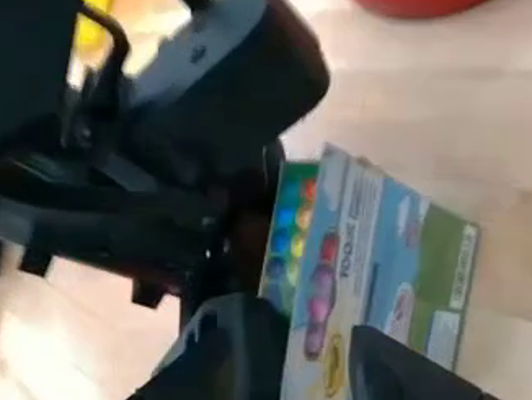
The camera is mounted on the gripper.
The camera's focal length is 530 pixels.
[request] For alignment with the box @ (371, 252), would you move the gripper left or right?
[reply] With respect to the fingers, the box @ (371, 252) is located on the right.
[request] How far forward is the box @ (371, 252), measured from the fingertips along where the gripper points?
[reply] The approach-axis offset between the TCP and the box @ (371, 252) is 5.3cm.
